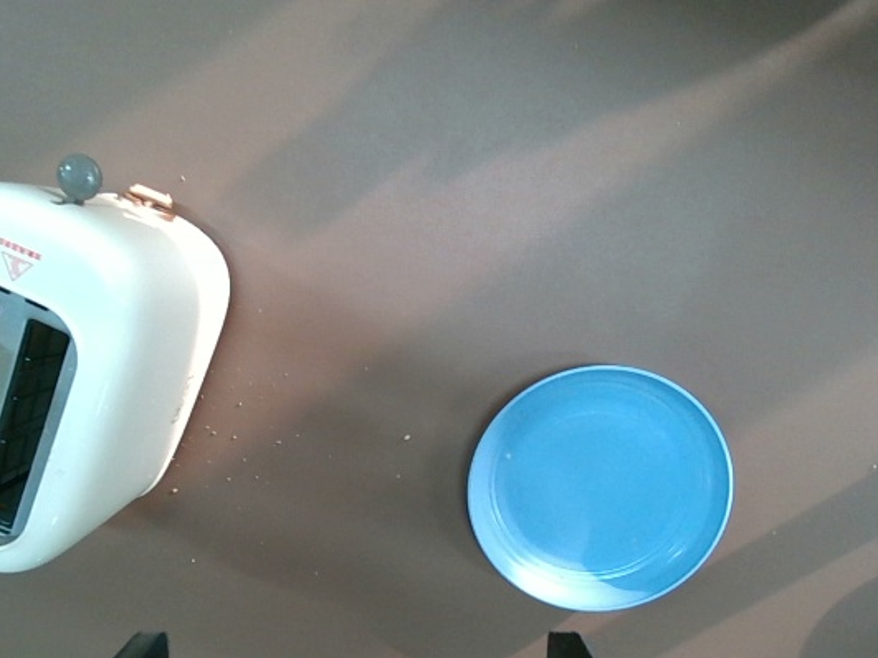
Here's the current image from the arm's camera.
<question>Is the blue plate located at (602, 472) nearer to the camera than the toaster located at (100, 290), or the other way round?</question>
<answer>The toaster.</answer>
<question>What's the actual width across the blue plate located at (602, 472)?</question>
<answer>0.200 metres.</answer>
